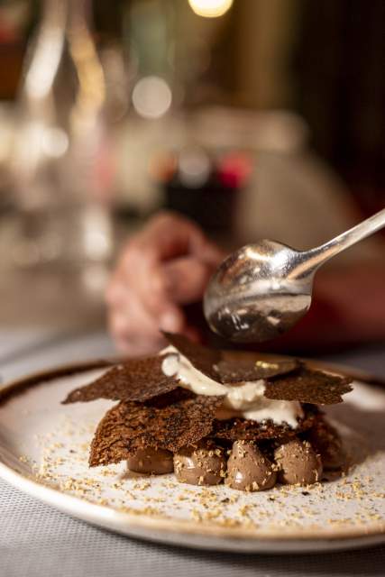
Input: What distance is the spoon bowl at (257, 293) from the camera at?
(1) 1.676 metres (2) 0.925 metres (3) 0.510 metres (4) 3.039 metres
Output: 3
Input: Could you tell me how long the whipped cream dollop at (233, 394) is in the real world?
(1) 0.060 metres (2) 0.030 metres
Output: 1
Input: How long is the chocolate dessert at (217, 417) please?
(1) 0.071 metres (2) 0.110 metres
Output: 2
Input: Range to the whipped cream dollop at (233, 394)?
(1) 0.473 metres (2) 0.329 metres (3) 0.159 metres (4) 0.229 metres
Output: 1
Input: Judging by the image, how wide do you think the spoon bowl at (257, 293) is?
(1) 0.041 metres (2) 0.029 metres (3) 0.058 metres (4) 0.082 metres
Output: 1
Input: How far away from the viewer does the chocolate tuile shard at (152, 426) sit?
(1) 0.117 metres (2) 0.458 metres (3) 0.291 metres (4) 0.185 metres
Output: 2
